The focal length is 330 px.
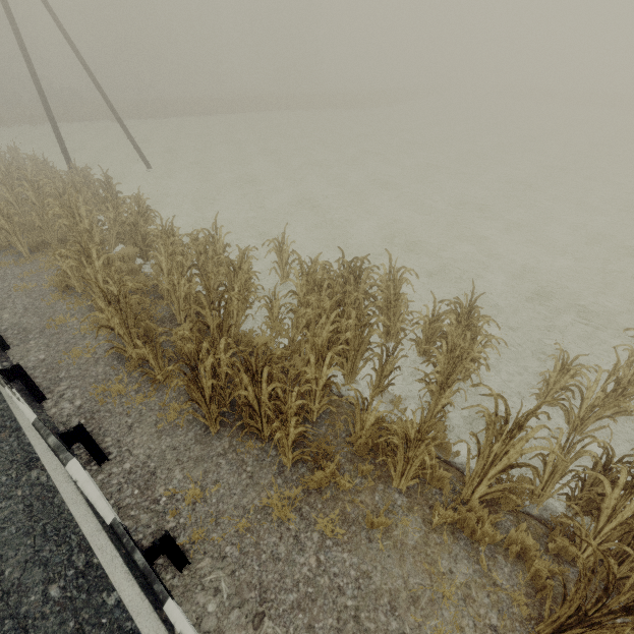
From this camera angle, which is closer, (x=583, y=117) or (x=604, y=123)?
(x=604, y=123)

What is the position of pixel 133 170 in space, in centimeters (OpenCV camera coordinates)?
(-1165, -934, 2066)

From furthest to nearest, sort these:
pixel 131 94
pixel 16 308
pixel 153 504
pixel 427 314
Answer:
pixel 131 94
pixel 16 308
pixel 427 314
pixel 153 504

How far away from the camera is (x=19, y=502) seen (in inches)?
166

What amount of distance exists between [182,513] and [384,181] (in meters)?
18.7

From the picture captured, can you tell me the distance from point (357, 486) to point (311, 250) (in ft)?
27.8

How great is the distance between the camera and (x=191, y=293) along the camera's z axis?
7199mm

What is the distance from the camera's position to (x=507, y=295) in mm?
9273

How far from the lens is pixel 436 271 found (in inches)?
409

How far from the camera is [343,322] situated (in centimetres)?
581

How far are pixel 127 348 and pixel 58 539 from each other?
3030mm

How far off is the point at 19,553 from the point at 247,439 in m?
2.79

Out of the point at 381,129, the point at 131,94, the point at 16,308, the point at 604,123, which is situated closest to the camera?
the point at 16,308

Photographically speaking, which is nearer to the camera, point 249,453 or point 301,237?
point 249,453

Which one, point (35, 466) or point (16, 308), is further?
point (16, 308)
